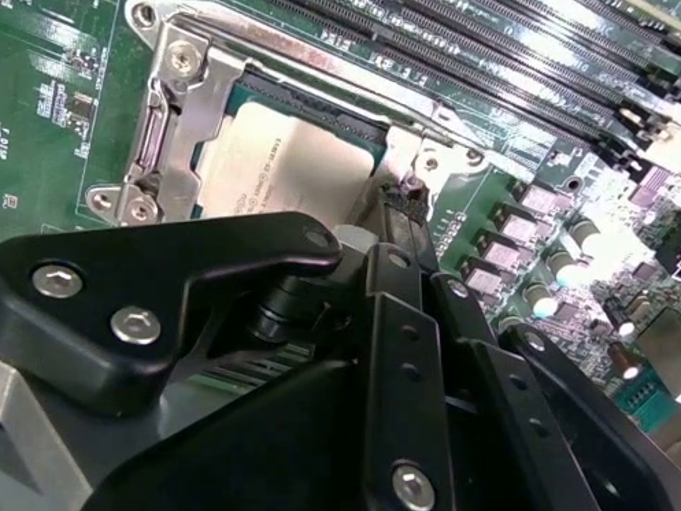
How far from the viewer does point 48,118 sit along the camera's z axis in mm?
148

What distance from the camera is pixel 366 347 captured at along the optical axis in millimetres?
89

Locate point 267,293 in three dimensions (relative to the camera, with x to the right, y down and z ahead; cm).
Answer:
(-1.4, 0.8, 10.9)

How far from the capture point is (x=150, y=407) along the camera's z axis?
0.075 m

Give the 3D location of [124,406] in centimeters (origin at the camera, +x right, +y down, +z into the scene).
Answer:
(-2.9, 2.0, 7.2)

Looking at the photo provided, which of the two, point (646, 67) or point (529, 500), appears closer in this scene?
point (529, 500)

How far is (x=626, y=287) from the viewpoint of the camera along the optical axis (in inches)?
7.06

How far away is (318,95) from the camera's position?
141 millimetres

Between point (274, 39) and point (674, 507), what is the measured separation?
0.417 feet

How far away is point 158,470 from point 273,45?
10.7 centimetres

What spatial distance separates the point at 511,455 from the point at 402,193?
92mm

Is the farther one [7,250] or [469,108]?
[469,108]

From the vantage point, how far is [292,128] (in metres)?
0.141

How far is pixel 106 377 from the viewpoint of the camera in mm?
69

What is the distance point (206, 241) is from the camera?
0.099 m

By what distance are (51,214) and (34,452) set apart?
11.1 cm

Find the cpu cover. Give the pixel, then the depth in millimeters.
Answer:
(187,126), 143 millimeters

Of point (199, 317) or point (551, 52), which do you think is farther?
point (551, 52)
